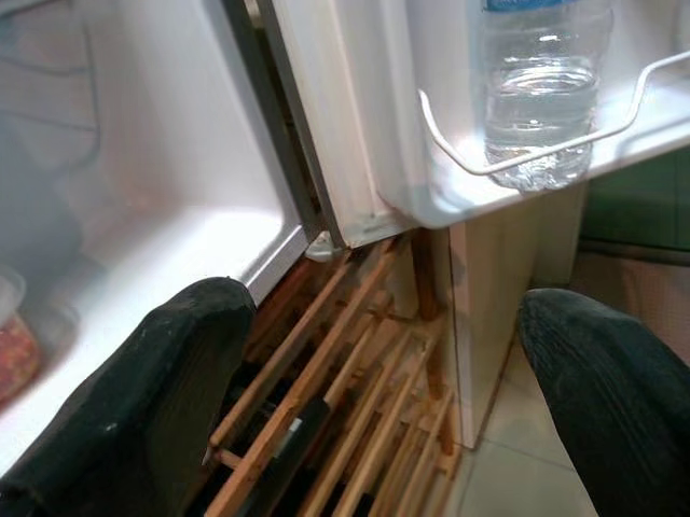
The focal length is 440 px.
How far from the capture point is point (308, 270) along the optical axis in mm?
370

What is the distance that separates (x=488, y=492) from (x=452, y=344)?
1.280 feet

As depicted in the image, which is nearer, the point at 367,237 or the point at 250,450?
the point at 250,450

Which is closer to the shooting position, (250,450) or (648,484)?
(648,484)

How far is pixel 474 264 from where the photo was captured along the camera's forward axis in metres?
0.51

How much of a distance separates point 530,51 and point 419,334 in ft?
1.26

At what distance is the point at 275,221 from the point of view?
347 mm

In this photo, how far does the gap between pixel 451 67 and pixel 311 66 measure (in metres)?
0.08

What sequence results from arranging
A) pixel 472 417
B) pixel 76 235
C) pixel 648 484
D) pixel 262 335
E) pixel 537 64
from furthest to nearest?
pixel 472 417 → pixel 76 235 → pixel 262 335 → pixel 537 64 → pixel 648 484

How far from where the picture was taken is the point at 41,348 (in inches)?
11.59

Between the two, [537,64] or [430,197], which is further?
[430,197]

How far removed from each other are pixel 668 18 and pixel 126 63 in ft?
1.21

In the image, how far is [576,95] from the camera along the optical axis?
235mm

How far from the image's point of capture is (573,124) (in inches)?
9.72

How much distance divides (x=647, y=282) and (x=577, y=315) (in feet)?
3.52

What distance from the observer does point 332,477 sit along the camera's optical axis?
405mm

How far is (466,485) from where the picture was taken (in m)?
0.81

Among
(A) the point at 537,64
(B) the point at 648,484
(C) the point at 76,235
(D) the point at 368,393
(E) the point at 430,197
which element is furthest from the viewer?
(D) the point at 368,393

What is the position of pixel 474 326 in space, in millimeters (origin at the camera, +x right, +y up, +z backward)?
(173, -93, -591)

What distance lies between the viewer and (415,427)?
27.08 inches

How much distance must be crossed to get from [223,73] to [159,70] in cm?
5.8

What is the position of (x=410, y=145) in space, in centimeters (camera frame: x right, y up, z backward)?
(3.5, 6.2, -24.1)

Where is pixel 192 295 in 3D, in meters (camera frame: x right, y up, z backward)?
(-0.029, -0.007, -0.082)
